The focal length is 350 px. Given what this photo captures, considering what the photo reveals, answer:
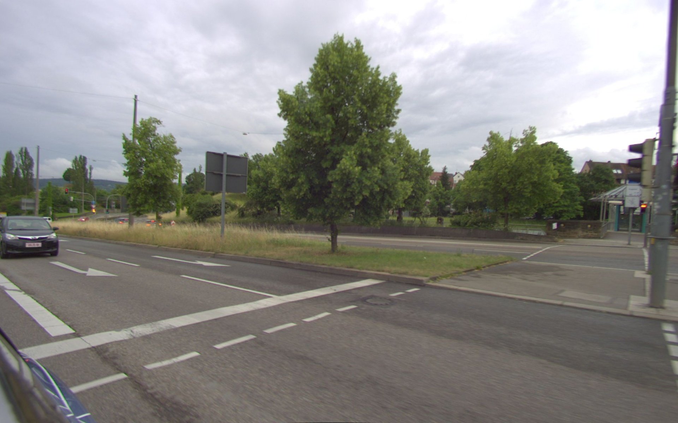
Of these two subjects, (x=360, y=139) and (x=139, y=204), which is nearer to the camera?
(x=360, y=139)

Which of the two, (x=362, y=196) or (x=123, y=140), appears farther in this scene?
(x=123, y=140)

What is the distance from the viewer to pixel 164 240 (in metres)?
19.0

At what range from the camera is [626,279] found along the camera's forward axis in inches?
411

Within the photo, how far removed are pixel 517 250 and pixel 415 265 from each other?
11.6 metres

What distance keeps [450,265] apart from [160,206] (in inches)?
823

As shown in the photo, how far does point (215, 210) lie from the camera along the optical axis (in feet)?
198

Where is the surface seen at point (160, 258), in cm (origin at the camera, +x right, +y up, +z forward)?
(-715, -196, 1456)

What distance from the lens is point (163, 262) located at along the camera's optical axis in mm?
13464

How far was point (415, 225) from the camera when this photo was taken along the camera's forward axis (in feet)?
112

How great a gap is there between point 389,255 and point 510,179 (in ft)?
56.4

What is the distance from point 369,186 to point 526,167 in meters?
20.0

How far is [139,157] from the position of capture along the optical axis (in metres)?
23.4

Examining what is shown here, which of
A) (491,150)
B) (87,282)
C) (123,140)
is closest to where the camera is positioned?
(87,282)

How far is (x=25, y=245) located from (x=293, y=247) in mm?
10936

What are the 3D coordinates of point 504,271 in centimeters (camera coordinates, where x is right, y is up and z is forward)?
(557, -195, 1148)

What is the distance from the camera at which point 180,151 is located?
27015 mm

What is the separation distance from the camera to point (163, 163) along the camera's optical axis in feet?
82.3

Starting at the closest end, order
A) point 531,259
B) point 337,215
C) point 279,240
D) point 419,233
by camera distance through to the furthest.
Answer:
1. point 337,215
2. point 531,259
3. point 279,240
4. point 419,233

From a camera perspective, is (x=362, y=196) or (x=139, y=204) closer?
(x=362, y=196)

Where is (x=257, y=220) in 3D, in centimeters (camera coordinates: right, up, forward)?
(-1117, -146, 5142)

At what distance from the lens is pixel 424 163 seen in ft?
109

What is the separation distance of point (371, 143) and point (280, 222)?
1385 inches
